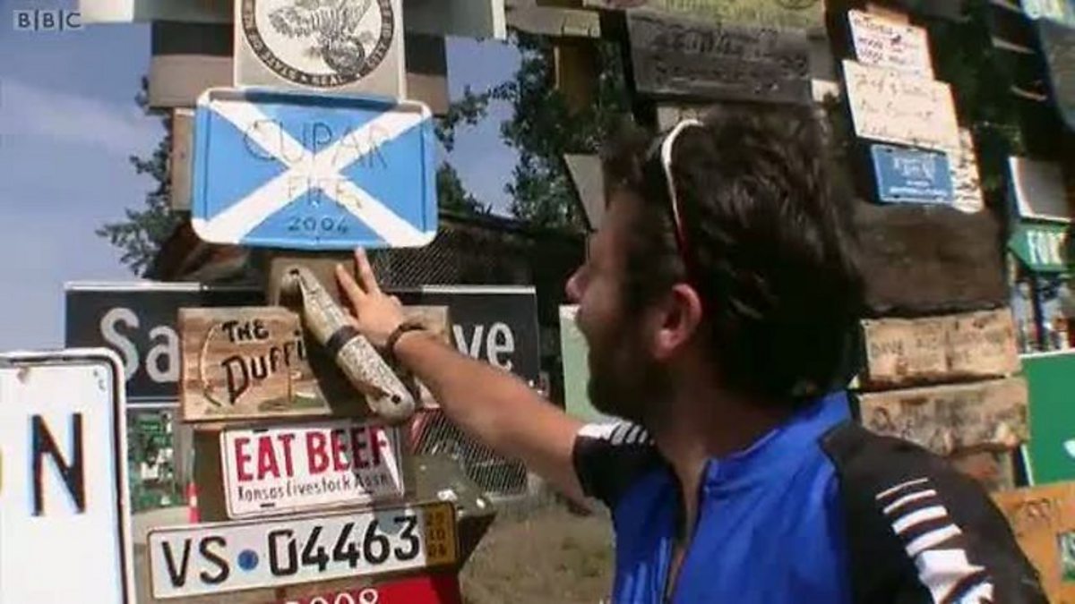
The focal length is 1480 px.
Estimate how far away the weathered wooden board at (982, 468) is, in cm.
425.0
